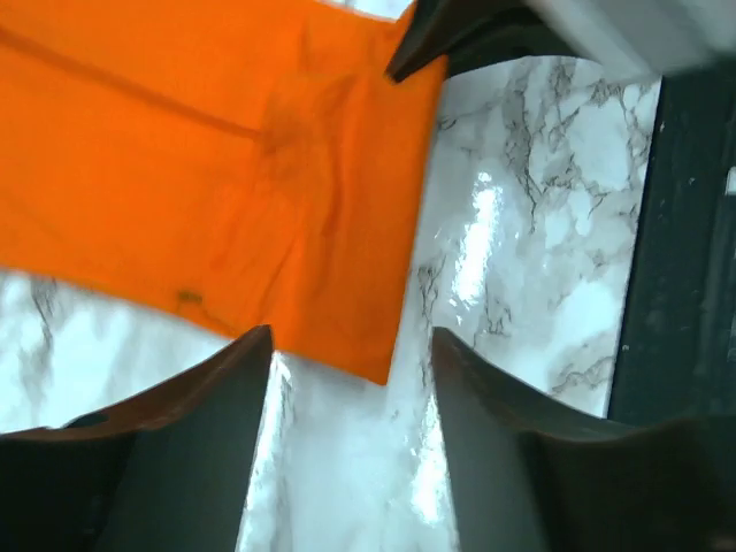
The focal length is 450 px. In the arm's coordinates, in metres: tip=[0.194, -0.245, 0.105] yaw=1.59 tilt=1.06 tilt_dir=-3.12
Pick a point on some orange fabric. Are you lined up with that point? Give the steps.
Orange fabric: pixel (213, 161)
Going straight down, the gripper lands at: (360, 348)
Error right in the image ~ -0.080 m
Error up in the image ~ 0.100 m
Image right, in the arm's axes = (cos(yaw), sin(yaw)) = (cos(1.59), sin(1.59)) = (-0.019, 1.000)
Image up, in the arm's axes = (-sin(yaw), cos(yaw)) = (-1.000, -0.019)
Move = error right * image right + error up * image up = -0.080 * (-0.019, 1.000) + 0.100 * (-1.000, -0.019) = (-0.098, -0.082) m
New position = tip + move = (0.194, -0.245) + (-0.098, -0.082) = (0.096, -0.327) m
Distance to move = sqrt((-0.098)**2 + (-0.082)**2) = 0.128 m
Lined up (within 0.02 m)? 0.128 >= 0.02, so no
